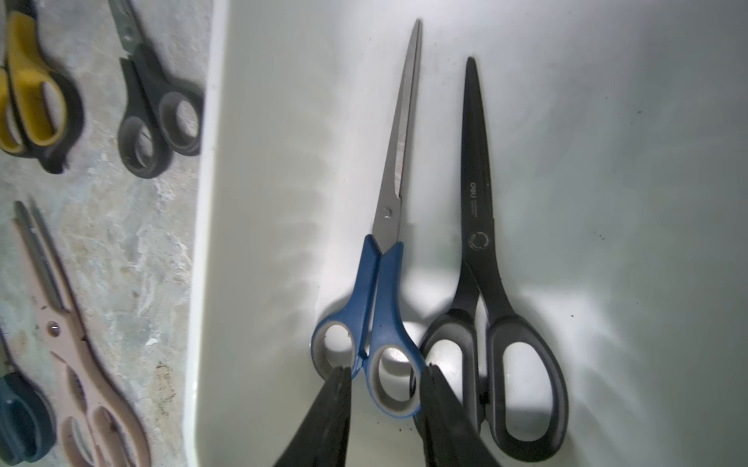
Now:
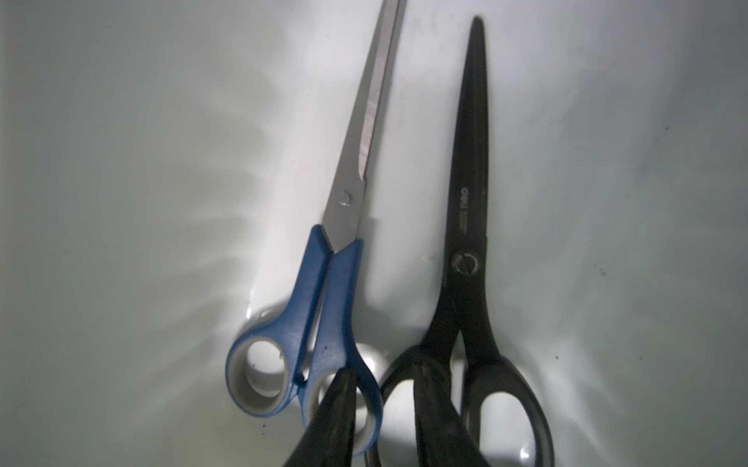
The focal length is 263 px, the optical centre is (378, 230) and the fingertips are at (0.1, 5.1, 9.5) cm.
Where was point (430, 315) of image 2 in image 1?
[455, 285]
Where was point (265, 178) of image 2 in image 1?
[326, 193]
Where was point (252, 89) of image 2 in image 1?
[314, 134]
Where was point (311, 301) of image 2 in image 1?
[368, 292]
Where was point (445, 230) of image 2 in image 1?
[461, 217]
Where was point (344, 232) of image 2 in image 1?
[388, 237]
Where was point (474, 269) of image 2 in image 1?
[485, 244]
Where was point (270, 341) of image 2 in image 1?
[341, 324]
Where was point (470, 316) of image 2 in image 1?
[486, 283]
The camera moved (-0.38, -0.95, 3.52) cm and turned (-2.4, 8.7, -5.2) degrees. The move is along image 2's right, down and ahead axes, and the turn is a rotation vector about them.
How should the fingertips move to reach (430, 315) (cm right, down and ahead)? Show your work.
In image 1: (455, 285)
Lens distortion: small
Without the rotation = (455, 285) rotated by (2.4, -8.7, 5.2) degrees = (408, 277)
Shift in y = 277 - 315 = -38 px
Pixels from centre = 277 - 230 = 47 px
Depth = (focal length * move down - pixels from centre * move ahead) / shift = (263 * (-0.95) - 47 * 3.52) / (-38) = (-249.85 - 165.44) / (-38) = -415.29 / (-38) = 10.9 cm
Right of the camera ≈ 2.1 cm
Down from the camera ≈ 3.3 cm
Offset = (right, down, depth) - fingertips = (2.1, 3.3, 10.9) - (0.1, 5.1, 9.5) = (2.0, -1.8, 1.4) cm
Between the fingers? no
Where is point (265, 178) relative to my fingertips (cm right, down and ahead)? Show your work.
In image 1: (326, 193)
Lens distortion: small
Without the rotation = (326, 193) rotated by (2.4, -8.7, 5.2) degrees = (287, 173)
Shift in x = 287 - 265 = 22 px
Pixels from centre = 287 - 378 = -91 px
Depth = (focal length * move right - pixels from centre * move ahead) / shift = (263 * (-0.38) - (-91) * 3.52) / 22 = (-99.94 - (-320.32)) / 22 = 220.38 / 22 = 10.0 cm
Right of the camera ≈ -4.3 cm
Down from the camera ≈ -1.8 cm
Offset = (right, down, depth) - fingertips = (-4.3, -1.8, 10.0) - (0.1, 5.1, 9.5) = (-4.4, -6.9, 0.5) cm
Between the fingers? no
